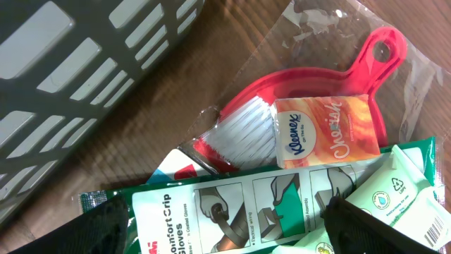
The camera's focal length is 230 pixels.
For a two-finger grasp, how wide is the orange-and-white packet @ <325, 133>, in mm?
52

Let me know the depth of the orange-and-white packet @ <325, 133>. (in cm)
17.4

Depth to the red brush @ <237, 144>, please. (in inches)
8.2

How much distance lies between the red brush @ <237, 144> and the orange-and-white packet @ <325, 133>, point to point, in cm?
7.5

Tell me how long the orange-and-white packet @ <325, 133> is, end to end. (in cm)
7.6

